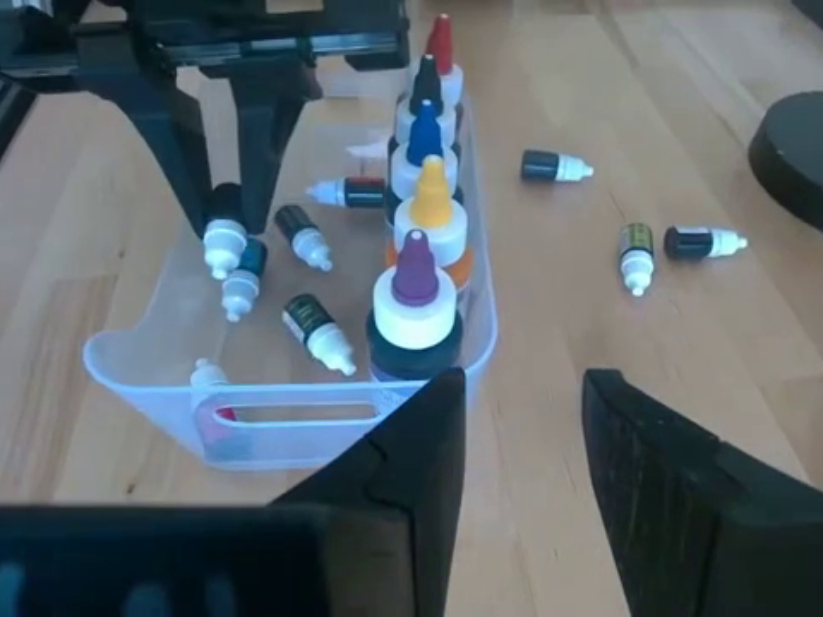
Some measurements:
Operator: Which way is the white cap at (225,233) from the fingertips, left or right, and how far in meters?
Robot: left 0.121 m
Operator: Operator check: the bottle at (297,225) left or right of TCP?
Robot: left
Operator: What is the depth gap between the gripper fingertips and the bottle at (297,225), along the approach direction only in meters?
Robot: roughly 0.209 m
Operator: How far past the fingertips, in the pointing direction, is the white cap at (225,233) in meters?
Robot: roughly 0.145 m
